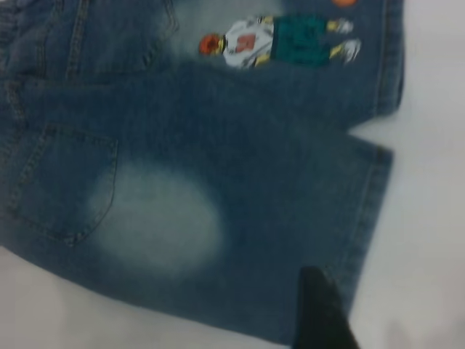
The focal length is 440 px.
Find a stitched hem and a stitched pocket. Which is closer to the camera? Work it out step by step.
Stitched hem: pixel (389, 85), depth ≈ 39.8 cm
Stitched pocket: pixel (70, 159), depth ≈ 46.8 cm
Depths: 39.8 < 46.8
Closer: stitched hem
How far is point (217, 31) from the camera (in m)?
0.473
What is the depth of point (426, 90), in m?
0.387
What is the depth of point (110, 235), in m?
0.429
